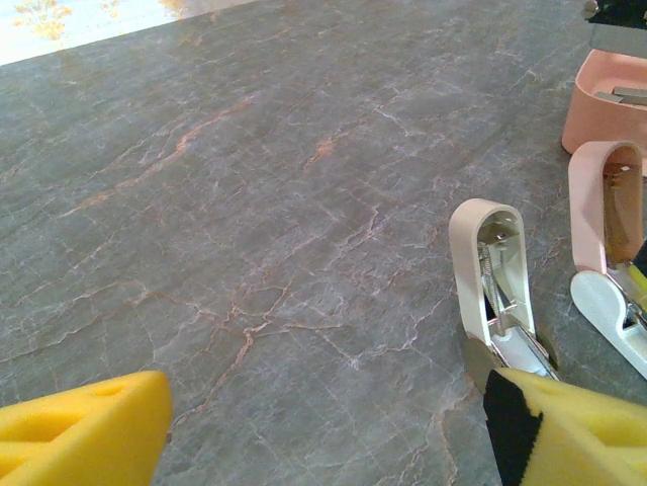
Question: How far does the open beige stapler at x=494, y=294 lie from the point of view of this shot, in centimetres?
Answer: 15.3 centimetres, roughly.

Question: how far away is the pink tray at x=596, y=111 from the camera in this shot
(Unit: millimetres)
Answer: 227 millimetres.

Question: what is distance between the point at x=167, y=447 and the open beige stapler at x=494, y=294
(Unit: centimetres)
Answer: The distance is about 14.6 centimetres.

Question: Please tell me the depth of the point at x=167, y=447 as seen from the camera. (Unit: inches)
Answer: I'd say 6.4 inches.

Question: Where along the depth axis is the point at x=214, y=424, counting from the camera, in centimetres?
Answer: Its depth is about 16.7 centimetres.

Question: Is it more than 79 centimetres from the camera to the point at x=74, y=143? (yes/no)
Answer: No

